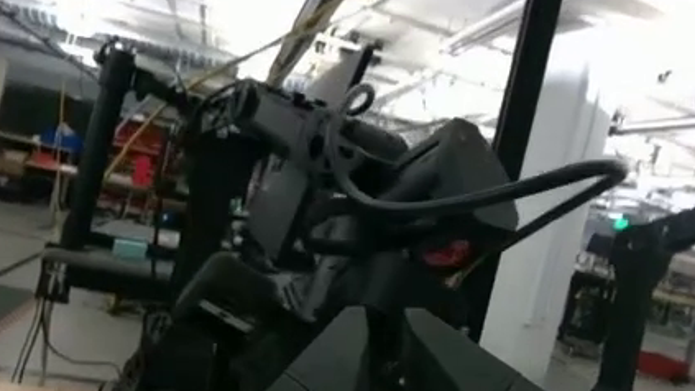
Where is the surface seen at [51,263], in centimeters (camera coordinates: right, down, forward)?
(-56.2, 13.0, 98.8)

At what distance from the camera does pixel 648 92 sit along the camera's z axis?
4699mm

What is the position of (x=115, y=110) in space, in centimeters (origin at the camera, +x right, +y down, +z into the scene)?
(-42.9, -15.6, 98.9)

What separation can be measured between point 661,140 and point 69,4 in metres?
5.523

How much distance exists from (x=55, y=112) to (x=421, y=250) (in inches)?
206.63

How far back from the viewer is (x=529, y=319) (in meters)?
3.451

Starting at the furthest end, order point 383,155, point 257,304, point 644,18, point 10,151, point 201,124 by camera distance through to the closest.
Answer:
point 10,151
point 644,18
point 201,124
point 383,155
point 257,304

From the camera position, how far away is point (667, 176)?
16.717 ft

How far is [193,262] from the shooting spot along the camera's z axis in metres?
0.582

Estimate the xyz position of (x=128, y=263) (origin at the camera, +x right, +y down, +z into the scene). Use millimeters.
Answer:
(-406, 127, 971)

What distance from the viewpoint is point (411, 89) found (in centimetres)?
480.3

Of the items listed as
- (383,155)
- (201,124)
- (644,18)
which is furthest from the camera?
(644,18)

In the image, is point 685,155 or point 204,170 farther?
point 685,155

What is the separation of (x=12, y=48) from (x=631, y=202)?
19.212 feet

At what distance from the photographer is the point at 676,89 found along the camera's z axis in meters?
4.554

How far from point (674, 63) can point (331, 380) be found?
5066 millimetres

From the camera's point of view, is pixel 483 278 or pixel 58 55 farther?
pixel 58 55

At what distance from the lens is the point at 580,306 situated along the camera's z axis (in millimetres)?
5020

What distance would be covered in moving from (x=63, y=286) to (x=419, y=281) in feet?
3.062

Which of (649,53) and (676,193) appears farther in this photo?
(676,193)

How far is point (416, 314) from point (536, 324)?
3.702 metres

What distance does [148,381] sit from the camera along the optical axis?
1.904 feet

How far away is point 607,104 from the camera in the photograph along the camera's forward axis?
3690 millimetres
